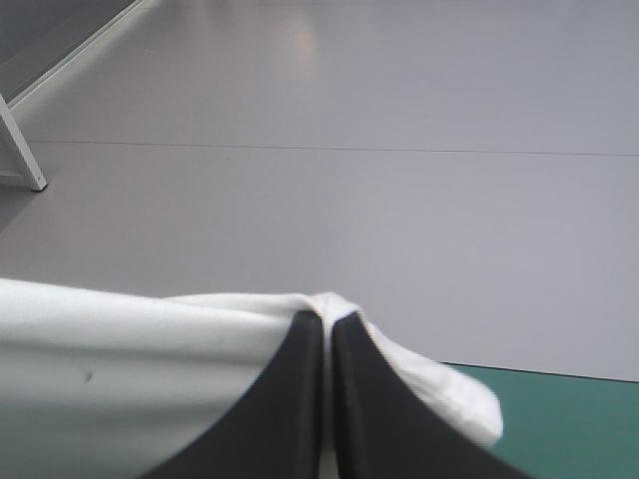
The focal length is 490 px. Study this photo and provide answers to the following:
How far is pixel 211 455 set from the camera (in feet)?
0.211

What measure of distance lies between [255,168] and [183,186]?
10.2 cm

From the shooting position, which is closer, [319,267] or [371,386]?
[371,386]

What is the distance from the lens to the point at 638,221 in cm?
58.9

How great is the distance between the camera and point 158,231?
613 millimetres

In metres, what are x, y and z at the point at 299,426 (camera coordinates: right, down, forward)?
(-0.003, 0.031, 0.073)

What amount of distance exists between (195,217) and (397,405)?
1.892ft

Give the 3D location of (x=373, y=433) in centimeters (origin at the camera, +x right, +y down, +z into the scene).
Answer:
(0.8, 3.1, 7.0)

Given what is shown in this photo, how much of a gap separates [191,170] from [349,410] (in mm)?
657

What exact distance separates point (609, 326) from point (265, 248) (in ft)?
1.204

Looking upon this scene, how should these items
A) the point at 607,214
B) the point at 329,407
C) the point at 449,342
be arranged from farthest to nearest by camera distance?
the point at 607,214 > the point at 449,342 > the point at 329,407

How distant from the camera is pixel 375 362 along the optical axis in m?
0.092

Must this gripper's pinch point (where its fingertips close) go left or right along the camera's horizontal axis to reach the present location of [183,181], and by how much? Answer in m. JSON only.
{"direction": "left", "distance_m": 0.189}

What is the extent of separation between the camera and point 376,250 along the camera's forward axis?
57.2 cm

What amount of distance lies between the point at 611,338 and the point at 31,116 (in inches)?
34.85

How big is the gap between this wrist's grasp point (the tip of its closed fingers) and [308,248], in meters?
0.457

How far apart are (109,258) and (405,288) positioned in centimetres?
34.3

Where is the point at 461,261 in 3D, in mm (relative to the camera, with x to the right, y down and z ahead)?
(160, 51, 554)

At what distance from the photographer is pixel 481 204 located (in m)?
0.623

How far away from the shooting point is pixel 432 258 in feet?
1.835

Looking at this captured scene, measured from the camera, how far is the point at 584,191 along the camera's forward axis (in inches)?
24.92

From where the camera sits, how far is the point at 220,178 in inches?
26.97

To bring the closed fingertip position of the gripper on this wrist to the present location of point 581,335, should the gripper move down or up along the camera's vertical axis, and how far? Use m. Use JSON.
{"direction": "down", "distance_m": 0.083}

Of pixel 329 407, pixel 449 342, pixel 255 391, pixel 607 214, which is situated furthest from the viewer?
pixel 607 214

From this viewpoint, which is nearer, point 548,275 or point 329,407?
point 329,407

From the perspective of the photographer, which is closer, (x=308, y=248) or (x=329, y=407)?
(x=329, y=407)

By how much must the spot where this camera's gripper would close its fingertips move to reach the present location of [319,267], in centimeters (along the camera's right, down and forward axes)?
(0.0, 2.6, 43.5)
